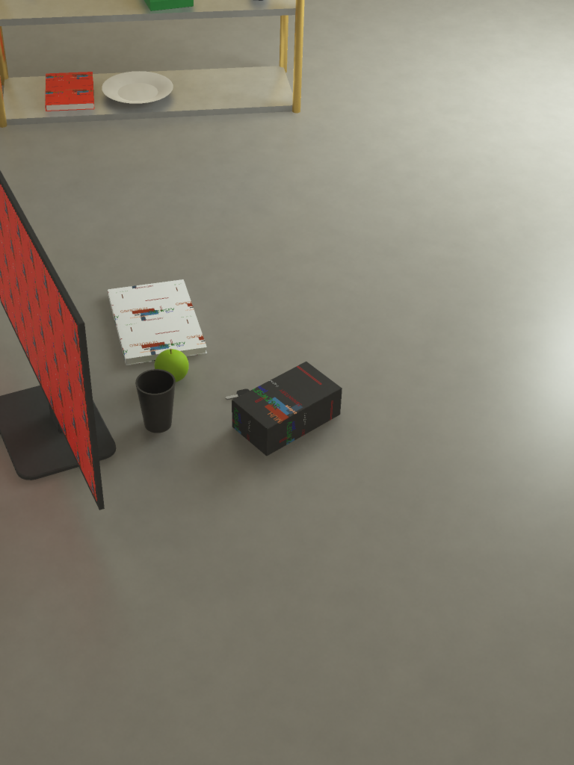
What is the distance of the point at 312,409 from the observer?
200.6cm

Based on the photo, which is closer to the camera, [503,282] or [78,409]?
[78,409]

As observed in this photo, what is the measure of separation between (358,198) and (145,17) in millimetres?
657

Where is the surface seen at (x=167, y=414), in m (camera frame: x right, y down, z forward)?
(-0.204, 0.055, 2.004)

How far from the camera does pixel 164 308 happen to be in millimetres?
2274

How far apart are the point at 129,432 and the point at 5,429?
210mm

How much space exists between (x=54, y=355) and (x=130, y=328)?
448 millimetres

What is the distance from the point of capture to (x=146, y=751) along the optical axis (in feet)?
5.106

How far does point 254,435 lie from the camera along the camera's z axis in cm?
199.3

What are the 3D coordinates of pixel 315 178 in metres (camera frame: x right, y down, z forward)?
(0.064, -0.464, 2.688)

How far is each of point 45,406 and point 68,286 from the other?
1.215 ft

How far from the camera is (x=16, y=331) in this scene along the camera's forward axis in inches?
82.24

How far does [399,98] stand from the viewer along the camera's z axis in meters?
3.003

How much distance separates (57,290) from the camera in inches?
64.09

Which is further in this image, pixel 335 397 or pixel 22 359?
pixel 22 359

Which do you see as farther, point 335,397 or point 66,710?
point 335,397

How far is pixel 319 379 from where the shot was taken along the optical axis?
80.67 inches

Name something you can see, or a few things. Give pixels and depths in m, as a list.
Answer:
- book [155, 320]: 2.242 m
- cup [156, 399]: 1.966 m
